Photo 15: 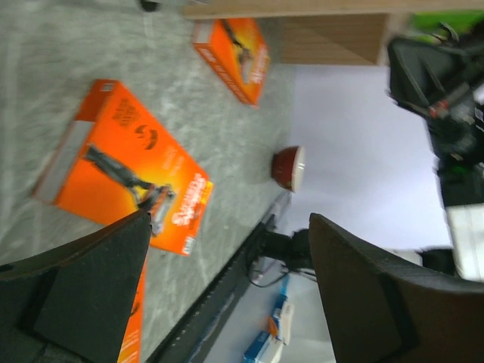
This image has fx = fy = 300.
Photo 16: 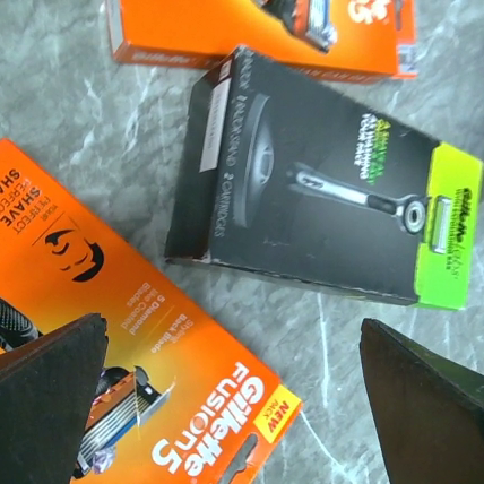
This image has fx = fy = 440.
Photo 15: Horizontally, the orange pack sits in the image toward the left.
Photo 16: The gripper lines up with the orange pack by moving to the right.
